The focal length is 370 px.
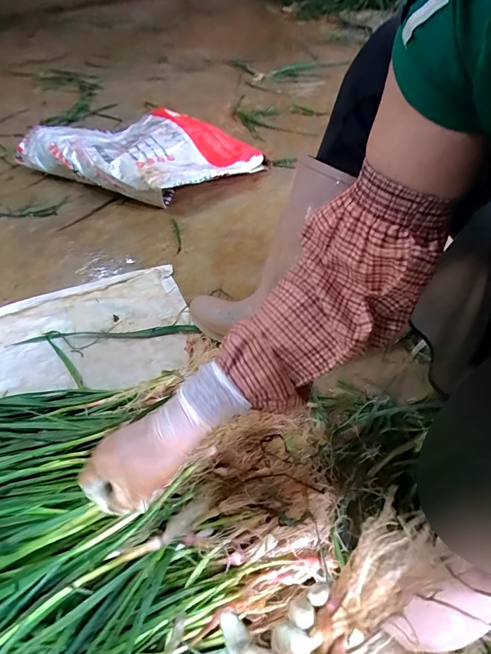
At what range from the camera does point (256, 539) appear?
415 mm

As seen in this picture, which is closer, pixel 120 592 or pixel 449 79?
pixel 449 79

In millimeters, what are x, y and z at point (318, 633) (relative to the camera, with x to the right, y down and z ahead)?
(50, 208, 252)

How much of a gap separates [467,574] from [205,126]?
1.290m

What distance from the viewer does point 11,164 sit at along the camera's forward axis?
121.5cm

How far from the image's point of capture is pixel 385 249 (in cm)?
27.9

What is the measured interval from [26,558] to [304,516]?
29.5 cm

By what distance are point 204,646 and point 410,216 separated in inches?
17.59

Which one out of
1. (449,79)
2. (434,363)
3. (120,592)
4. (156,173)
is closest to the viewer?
(449,79)

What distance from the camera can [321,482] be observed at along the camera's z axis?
0.491m

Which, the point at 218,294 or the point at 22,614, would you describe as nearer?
the point at 22,614

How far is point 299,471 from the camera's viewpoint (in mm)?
482

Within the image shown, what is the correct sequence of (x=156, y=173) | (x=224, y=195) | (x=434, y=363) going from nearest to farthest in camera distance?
(x=434, y=363)
(x=156, y=173)
(x=224, y=195)

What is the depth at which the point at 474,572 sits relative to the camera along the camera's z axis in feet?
1.205

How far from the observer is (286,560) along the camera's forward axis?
0.411m

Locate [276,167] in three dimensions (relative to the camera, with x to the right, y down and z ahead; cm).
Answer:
(9.9, -50.4, 116.7)

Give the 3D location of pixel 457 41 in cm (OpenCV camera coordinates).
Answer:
(11.0, -14.8, 19.3)

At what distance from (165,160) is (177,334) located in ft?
1.833

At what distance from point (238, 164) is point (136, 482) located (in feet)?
3.123

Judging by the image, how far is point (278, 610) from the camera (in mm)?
404

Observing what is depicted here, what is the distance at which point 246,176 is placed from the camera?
1.121m

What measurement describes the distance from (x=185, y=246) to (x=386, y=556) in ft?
2.514
